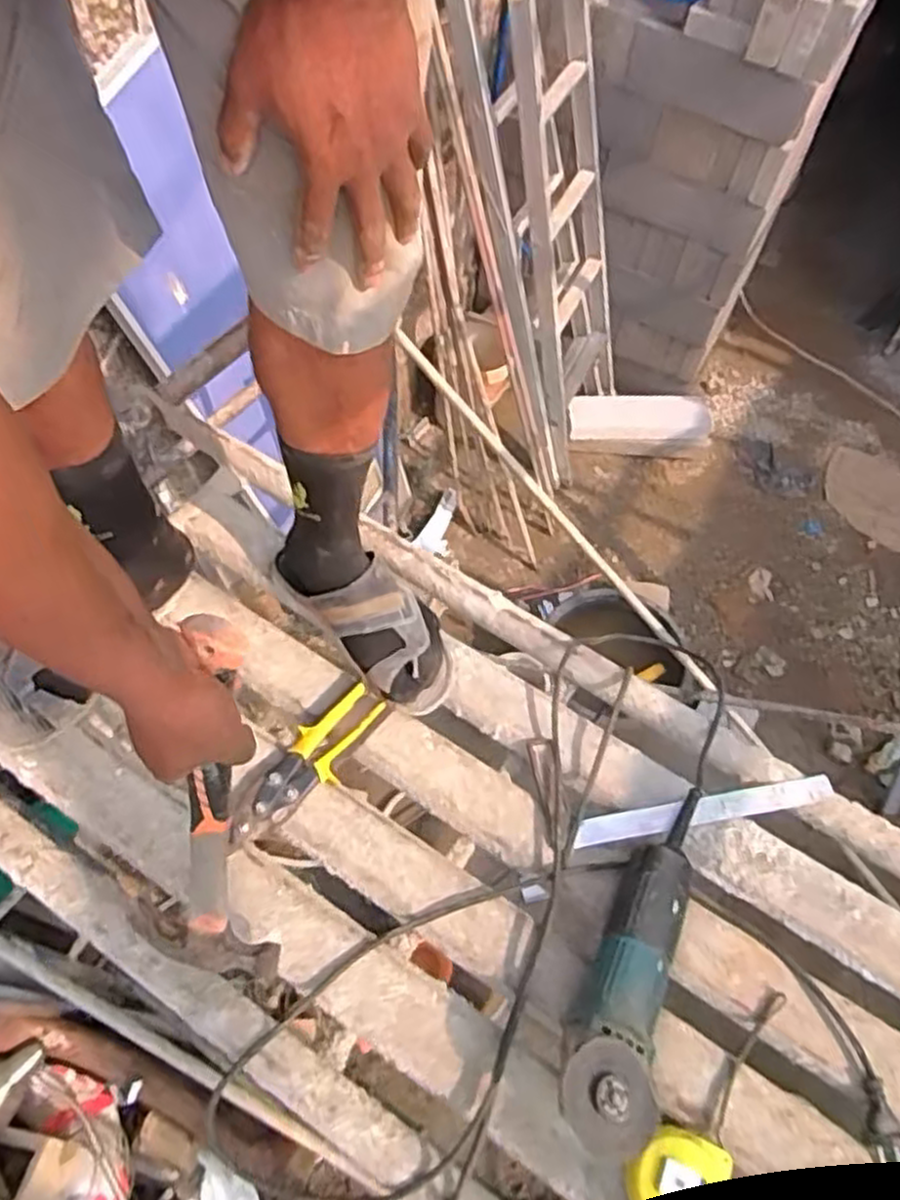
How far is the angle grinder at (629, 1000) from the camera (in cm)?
66.9
